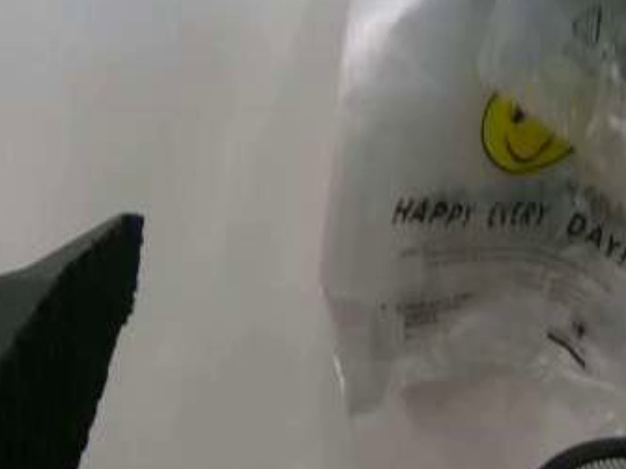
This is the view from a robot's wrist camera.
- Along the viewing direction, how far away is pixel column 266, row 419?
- It's roughly 526 mm from the lens.
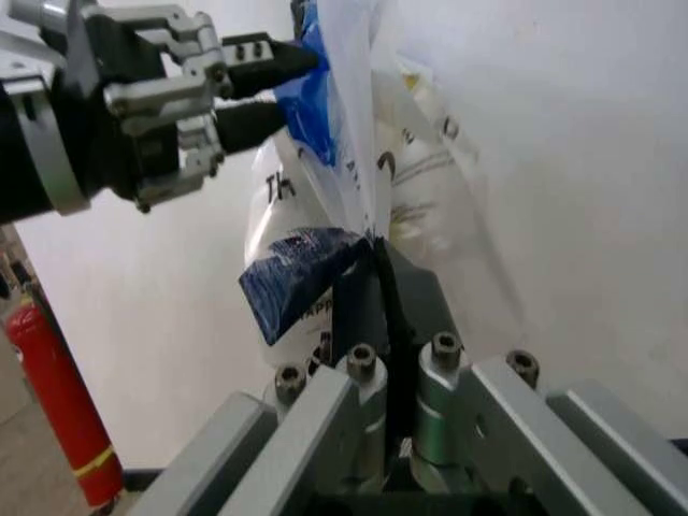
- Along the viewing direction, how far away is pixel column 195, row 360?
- It's roughly 689 mm from the lens.
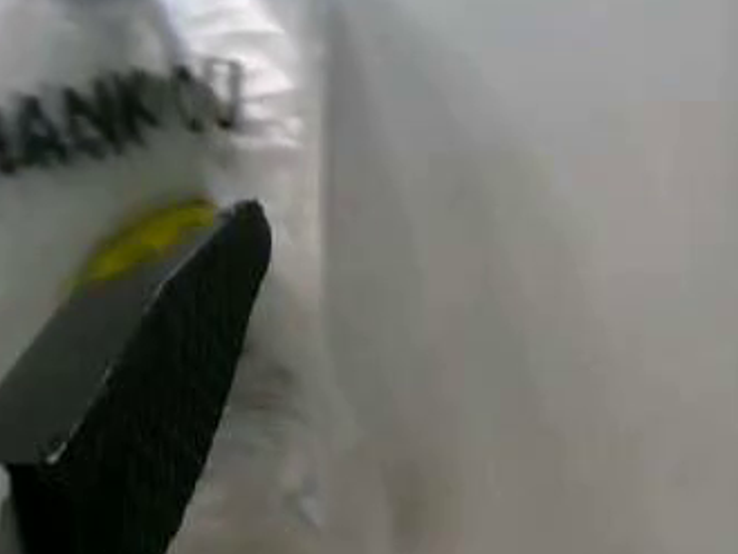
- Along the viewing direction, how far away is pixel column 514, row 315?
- It's roughly 508 mm from the lens.
